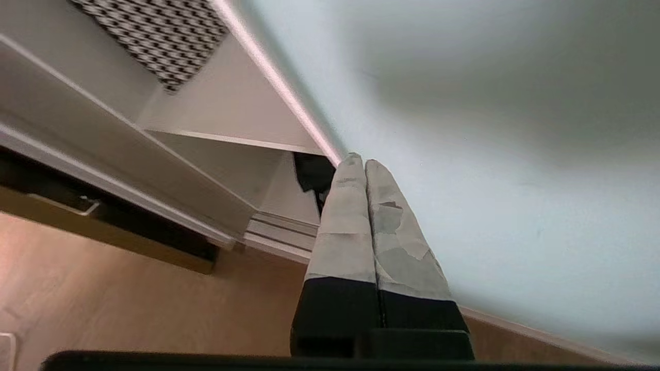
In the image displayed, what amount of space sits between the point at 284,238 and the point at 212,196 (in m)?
0.23

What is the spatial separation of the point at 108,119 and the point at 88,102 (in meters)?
0.04

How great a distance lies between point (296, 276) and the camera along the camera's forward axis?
0.98m

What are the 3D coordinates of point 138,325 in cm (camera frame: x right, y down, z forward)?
(-64.8, 47.1, 110.9)

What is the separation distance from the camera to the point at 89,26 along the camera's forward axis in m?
0.56

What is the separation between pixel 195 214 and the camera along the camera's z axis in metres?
0.83

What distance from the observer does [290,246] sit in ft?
3.08

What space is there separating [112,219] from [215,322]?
0.43m

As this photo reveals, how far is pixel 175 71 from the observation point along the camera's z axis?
0.61m

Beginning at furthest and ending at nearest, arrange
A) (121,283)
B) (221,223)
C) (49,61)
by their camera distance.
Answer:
(121,283), (221,223), (49,61)

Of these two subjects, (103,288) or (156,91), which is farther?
(103,288)

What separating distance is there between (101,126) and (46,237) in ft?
4.20

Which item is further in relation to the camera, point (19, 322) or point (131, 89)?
point (19, 322)

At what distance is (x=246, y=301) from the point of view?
1004 millimetres

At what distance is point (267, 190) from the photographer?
3.389 ft

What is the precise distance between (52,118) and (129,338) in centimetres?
86.5

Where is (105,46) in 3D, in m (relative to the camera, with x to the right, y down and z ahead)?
(-0.398, -0.247, 0.583)

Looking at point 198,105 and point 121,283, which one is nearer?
point 198,105

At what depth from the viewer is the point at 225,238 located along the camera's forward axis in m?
1.00

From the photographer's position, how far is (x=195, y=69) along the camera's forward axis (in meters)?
0.63

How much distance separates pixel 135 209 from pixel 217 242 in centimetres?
26.4

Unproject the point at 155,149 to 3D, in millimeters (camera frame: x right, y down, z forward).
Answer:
(-377, -80, 713)

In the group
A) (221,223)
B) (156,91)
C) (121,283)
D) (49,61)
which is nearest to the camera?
(49,61)
